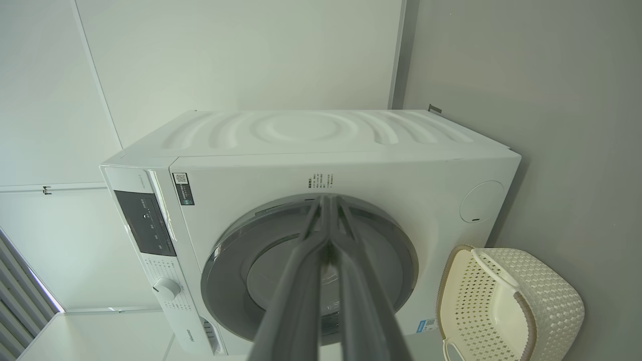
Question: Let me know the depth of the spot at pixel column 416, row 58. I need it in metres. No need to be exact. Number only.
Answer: 0.76

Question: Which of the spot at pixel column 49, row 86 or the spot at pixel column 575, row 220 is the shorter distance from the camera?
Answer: spot at pixel column 575, row 220

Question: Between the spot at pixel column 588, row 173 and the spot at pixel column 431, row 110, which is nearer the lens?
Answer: spot at pixel column 588, row 173

